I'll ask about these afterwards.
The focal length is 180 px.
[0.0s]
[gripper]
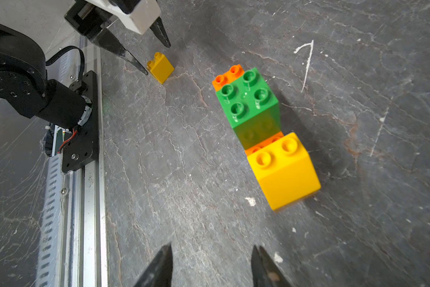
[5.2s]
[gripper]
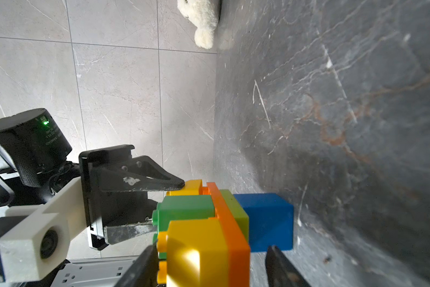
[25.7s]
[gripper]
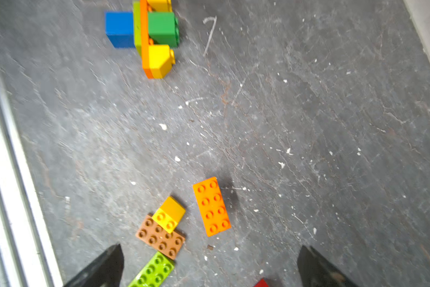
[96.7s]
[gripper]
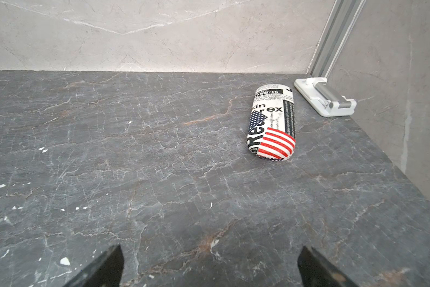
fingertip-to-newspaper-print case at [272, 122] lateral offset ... 7.6 cm right.
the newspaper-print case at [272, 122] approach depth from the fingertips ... 17.2 cm.
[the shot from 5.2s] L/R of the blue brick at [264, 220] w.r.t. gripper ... Right.
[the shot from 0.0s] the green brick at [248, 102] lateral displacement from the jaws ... 2.1 cm right.
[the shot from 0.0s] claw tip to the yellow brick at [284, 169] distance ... 5.8 cm.
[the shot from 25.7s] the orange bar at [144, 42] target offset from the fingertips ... 10.0 cm left, then 9.9 cm up, then 22.9 cm forward.
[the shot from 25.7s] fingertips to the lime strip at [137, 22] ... 29.3 cm.
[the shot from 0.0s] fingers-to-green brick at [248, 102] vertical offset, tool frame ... 6.1 cm up.
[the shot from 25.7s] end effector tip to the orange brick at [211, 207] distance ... 14.2 cm.
